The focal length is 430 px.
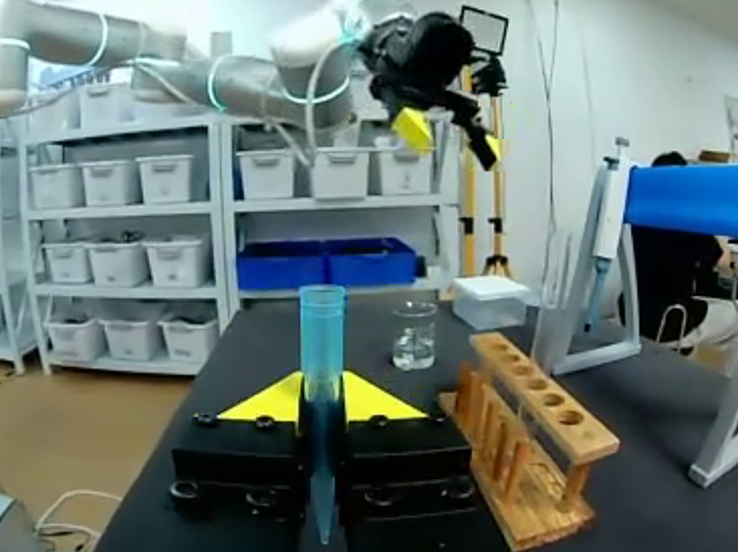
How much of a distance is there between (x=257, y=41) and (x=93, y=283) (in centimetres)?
171.2

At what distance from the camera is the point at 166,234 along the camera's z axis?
2333 millimetres

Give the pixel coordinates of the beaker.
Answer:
(414, 337)

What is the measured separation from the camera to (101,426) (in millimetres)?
1568

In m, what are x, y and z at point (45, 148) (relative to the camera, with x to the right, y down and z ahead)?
(-1.976, -0.734, 1.966)

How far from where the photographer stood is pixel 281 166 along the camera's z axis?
1930 mm

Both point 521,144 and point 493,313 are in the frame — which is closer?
point 493,313

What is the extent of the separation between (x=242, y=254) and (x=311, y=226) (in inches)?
21.15

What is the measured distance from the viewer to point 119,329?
6.410 feet

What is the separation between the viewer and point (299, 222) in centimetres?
250.1

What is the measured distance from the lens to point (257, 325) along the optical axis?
0.778m

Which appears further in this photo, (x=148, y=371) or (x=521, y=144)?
(x=521, y=144)

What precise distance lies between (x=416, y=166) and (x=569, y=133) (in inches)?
55.75

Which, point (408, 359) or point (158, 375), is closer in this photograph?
point (408, 359)

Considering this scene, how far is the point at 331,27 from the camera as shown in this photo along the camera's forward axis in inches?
19.50

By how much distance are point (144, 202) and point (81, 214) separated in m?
0.351

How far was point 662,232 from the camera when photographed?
1.407 meters

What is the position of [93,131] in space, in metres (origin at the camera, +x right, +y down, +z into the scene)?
(-1.390, -0.702, 1.737)
